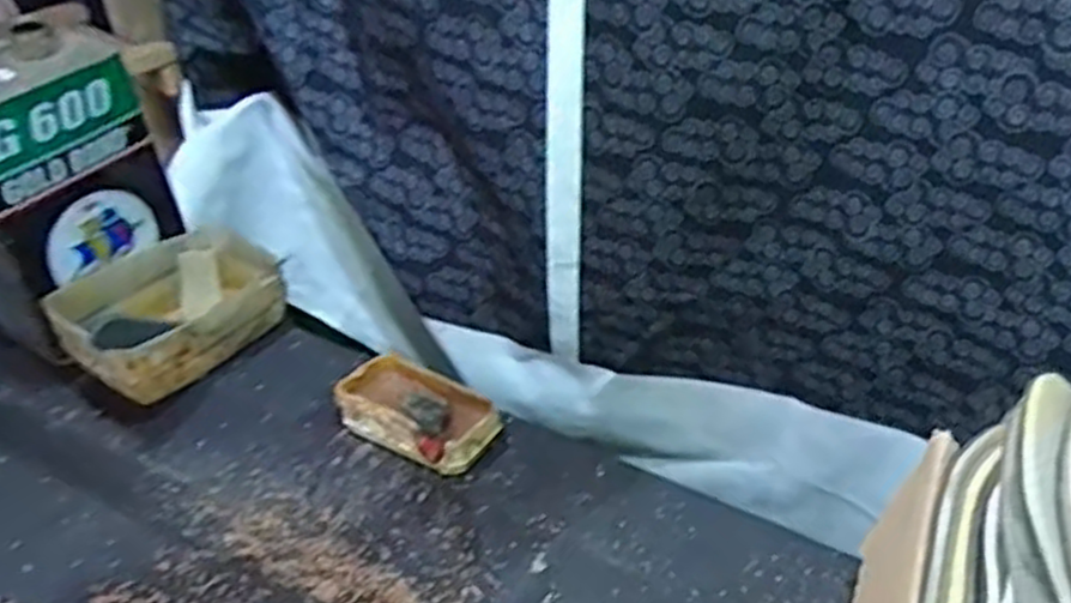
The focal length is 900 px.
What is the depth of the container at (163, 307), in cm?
81.6
